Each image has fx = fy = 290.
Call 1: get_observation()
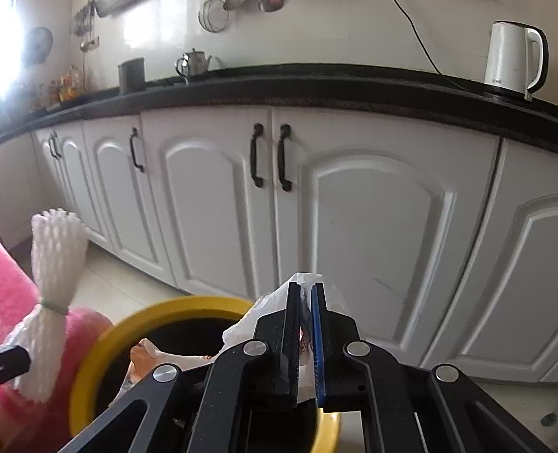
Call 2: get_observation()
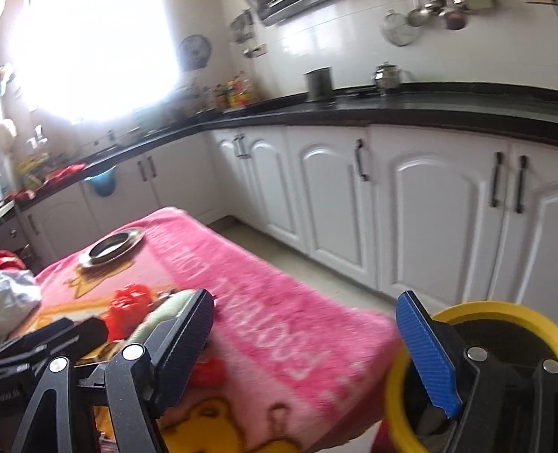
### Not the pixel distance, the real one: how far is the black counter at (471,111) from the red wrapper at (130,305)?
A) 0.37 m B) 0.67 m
B

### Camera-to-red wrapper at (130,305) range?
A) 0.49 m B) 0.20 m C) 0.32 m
C

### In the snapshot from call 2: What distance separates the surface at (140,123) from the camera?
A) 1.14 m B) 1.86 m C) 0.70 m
B

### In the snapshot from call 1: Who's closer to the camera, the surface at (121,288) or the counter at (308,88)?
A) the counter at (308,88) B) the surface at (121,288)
A

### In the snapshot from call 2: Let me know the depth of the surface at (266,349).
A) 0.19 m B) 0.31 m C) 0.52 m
B

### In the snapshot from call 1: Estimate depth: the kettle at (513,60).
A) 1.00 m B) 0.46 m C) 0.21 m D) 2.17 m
B

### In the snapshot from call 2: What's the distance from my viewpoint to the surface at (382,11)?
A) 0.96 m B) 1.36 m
A

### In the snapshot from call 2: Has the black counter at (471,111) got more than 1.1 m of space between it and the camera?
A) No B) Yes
A

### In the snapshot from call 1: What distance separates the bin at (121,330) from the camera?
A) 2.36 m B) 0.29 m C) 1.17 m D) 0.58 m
B

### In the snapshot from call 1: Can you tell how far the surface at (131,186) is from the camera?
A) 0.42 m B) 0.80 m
B

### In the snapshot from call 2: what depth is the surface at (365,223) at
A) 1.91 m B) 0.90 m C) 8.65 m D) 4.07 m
B

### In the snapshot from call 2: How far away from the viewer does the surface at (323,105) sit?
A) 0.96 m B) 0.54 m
A

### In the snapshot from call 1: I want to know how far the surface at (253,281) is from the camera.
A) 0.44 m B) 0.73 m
B

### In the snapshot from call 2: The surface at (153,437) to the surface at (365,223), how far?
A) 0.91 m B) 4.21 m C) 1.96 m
A

